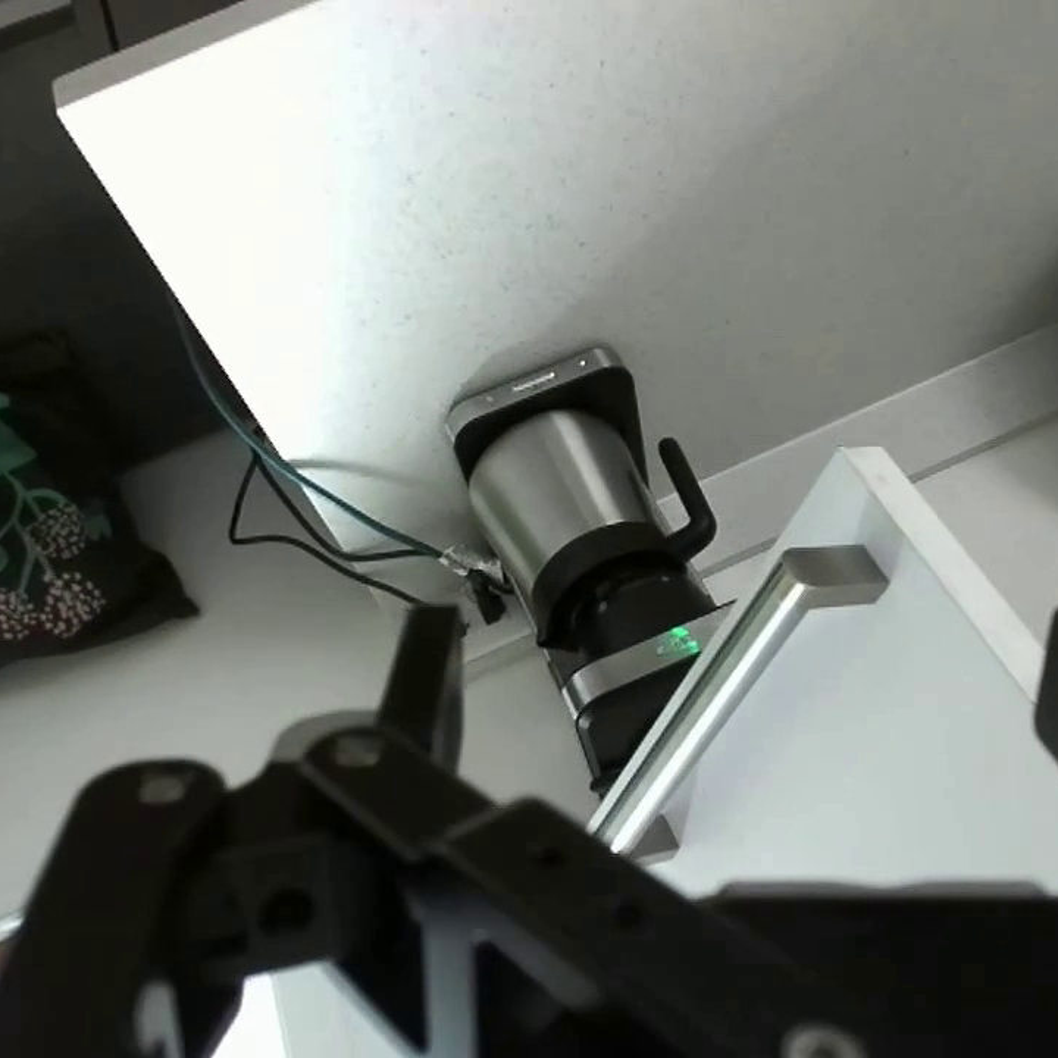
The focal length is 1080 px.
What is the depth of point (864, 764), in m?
0.344
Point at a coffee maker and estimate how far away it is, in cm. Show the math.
Position in the image: (547, 431)
Edges: (521, 599), (711, 516)
Apparent span = √((711 − 521)² + (599 − 516)²) = 207 px
True span ≈ 17.8 cm
Distance from the camera = focal length × true span ÷ apparent span = 1080 × 17.8 ÷ 207 = 92.9 cm
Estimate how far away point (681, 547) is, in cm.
92.1
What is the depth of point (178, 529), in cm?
132.6
